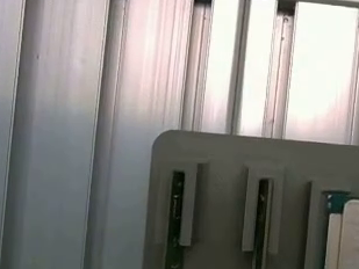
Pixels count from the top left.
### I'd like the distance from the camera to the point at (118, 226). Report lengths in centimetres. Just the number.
21.8

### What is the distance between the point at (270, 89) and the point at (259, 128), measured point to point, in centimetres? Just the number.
1.9

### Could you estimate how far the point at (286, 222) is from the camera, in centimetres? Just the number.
20.1

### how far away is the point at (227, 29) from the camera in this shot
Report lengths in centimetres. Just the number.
22.4

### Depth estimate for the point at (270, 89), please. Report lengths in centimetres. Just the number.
21.8

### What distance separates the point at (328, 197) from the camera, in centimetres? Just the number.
19.2

